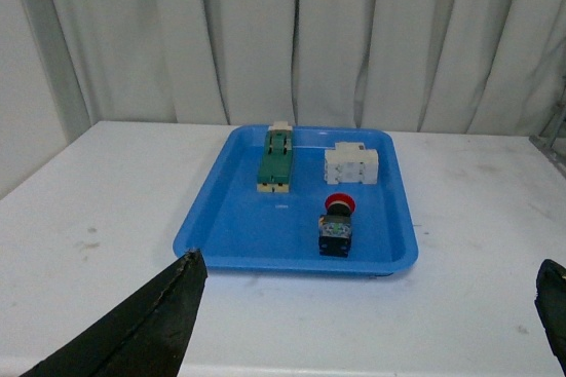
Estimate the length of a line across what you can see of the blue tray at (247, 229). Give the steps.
Real size ≈ 25.9 cm
Opposite edges: (197, 195), (405, 203)
Size in pixels = √((405 - 197)² + (203 - 195)²) = 208 px
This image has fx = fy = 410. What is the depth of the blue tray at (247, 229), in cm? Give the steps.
Depth = focal length · real size / size in pixels = 410 · 25.9 / 208 = 51.1 cm
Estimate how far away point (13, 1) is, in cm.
55.4
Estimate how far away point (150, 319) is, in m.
0.075
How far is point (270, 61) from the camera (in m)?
0.660
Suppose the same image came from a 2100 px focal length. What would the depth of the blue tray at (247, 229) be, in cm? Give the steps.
Depth = focal length · real size / size in pixels = 2100 · 25.9 / 208 = 261.5 cm
